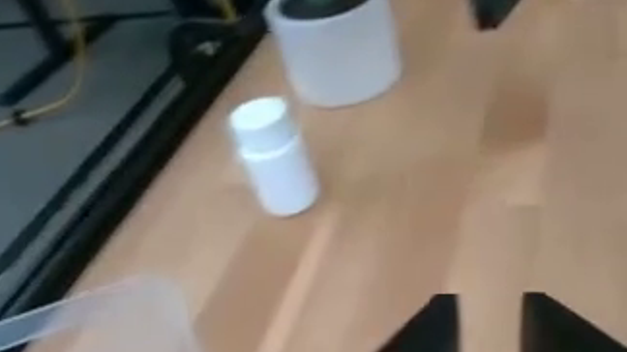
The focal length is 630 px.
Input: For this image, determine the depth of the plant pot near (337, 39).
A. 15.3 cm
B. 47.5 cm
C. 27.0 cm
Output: B. 47.5 cm
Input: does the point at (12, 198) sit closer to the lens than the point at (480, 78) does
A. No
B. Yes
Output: A. No
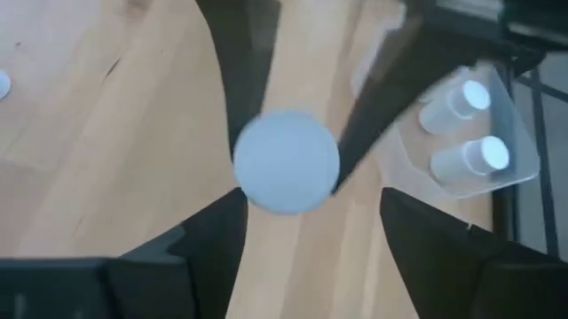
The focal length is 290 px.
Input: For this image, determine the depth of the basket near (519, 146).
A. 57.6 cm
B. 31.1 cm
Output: B. 31.1 cm
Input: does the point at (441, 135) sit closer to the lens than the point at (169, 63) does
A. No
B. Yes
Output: A. No
